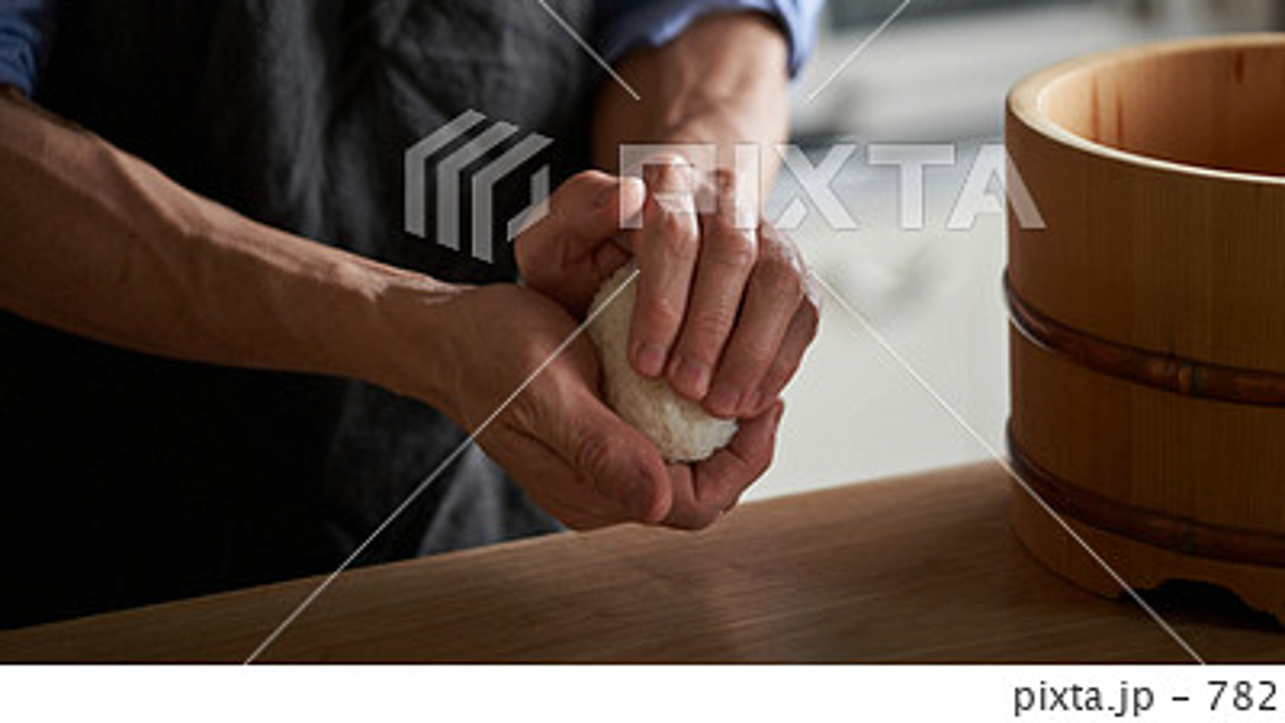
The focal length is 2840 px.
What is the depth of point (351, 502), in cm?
131.6
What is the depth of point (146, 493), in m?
1.301
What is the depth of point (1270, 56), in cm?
111.0
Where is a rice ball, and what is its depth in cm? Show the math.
Position in the image: (647, 393)
Endpoints: (592, 300), (695, 461)
Span in the image = √((695 - 592)² + (461 - 300)²) = 191 px
Physical span ≈ 7.5 cm
Depth = focal length × physical span / span in the image = 2840 × 7.5 / 191 = 111.5 cm
